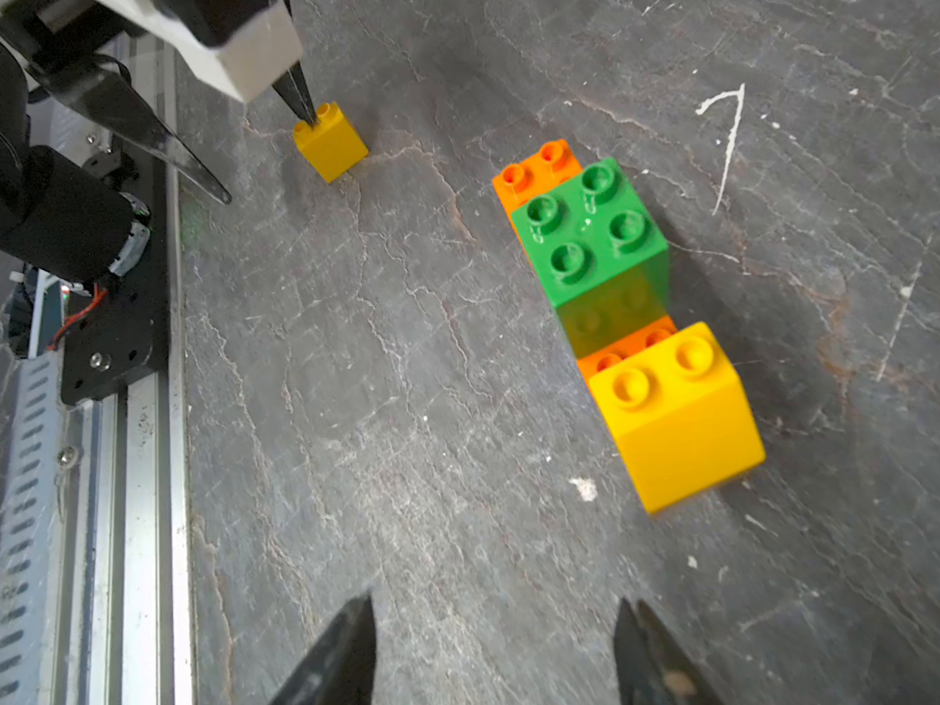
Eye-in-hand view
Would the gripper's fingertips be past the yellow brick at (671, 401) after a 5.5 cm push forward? Yes
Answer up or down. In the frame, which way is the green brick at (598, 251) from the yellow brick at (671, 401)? Up
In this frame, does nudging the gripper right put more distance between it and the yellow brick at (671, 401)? No
